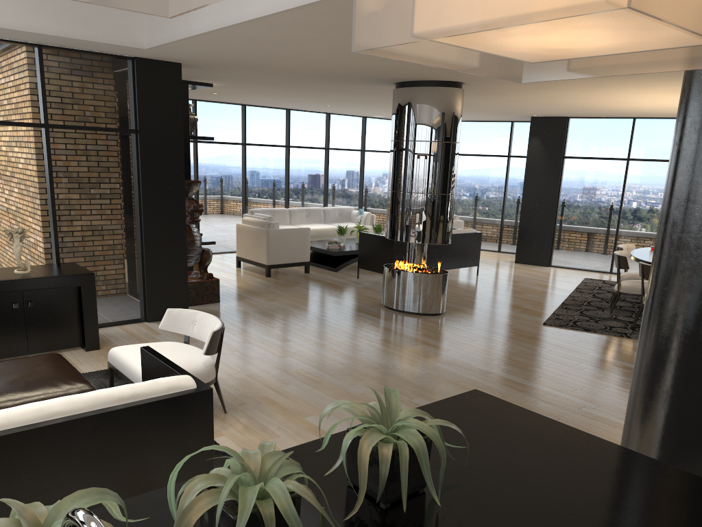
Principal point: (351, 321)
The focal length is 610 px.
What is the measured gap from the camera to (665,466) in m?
1.66

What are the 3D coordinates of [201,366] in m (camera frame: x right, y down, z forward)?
(-1.04, 0.31, 4.20)

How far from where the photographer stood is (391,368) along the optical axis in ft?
18.3

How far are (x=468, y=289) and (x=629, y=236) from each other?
12.5 ft

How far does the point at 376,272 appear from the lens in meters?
9.32

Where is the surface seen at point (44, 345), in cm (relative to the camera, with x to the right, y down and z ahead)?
(-279, 22, 551)

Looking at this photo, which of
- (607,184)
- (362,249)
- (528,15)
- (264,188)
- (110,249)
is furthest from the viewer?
(264,188)

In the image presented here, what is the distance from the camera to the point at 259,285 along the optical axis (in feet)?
29.0

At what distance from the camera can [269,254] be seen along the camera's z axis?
940 centimetres

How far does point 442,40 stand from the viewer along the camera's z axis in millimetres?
1161

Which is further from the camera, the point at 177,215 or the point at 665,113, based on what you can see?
the point at 665,113

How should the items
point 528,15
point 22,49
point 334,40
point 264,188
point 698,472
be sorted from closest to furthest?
point 528,15, point 698,472, point 334,40, point 22,49, point 264,188

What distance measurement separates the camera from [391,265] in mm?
7813

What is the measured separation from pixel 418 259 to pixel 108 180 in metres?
3.65

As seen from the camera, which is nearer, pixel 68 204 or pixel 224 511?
pixel 224 511

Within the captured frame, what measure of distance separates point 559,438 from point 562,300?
24.2ft

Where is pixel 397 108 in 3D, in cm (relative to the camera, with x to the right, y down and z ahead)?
(56, -252, 716)

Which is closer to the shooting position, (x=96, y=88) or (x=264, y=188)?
(x=96, y=88)

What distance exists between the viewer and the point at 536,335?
685 cm

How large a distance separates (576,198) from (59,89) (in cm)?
883

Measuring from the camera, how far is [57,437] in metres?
2.51

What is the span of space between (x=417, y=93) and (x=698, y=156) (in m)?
5.01

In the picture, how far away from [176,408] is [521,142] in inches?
451
